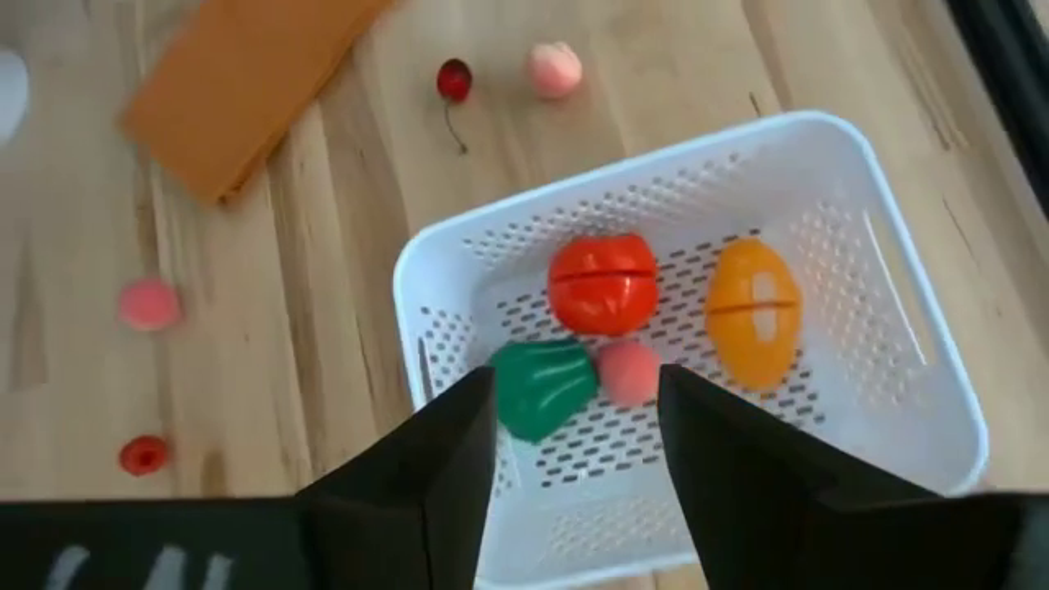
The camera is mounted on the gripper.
Is the red tomato-like ball located at (602,287) wider than what fits between fingers that open to 0.12 metres? Answer: No
To drag the red berry located at (453,74) across to the red tomato-like ball located at (602,287), does it go up or down in the image? Answer: down
